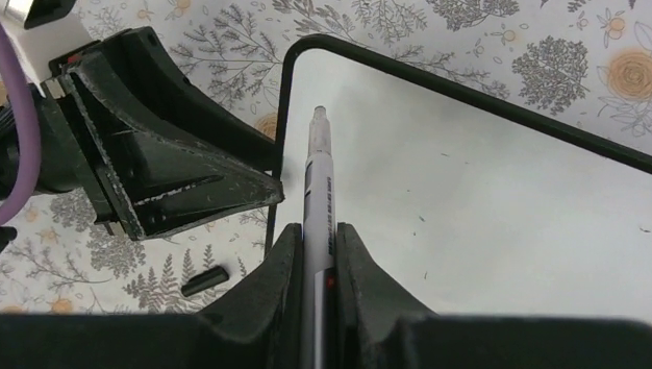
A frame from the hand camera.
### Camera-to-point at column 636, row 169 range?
It's 18.6 cm away.

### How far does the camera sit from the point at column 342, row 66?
Somewhere near 20.3 cm.

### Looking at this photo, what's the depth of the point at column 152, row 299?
Depth: 39.0 cm.

